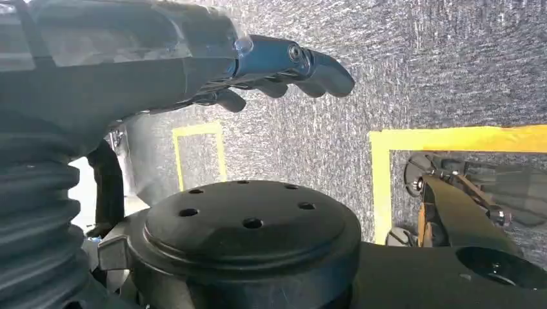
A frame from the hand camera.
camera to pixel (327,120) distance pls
The camera sees pixel (327,120) at a depth of 27.1 inches.

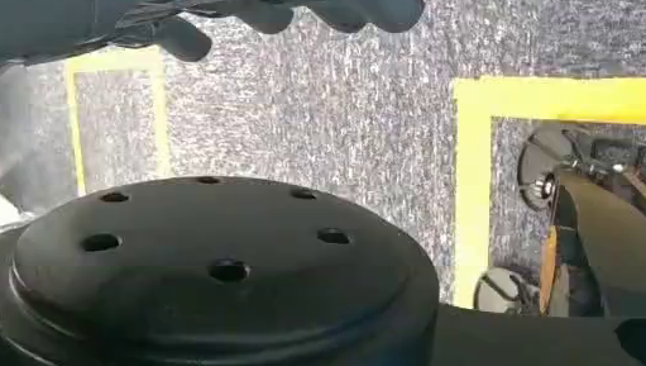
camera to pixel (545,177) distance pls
The camera sees pixel (545,177) at a depth of 20.9 inches.

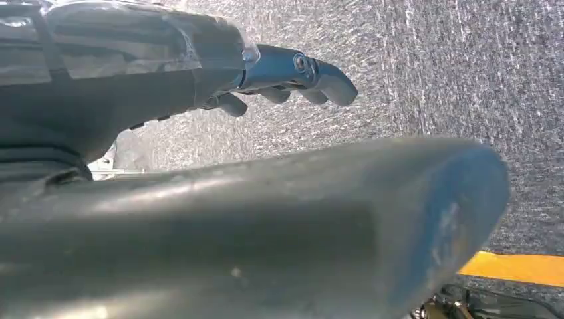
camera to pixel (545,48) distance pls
The camera sees pixel (545,48) at a depth of 16.5 inches.

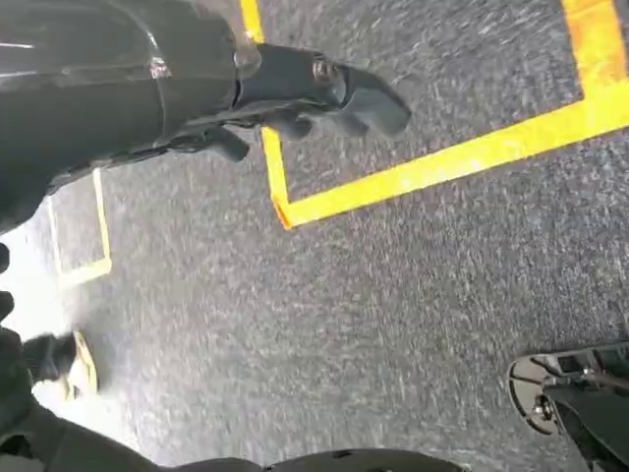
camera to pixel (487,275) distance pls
The camera sees pixel (487,275) at a depth of 21.5 inches.

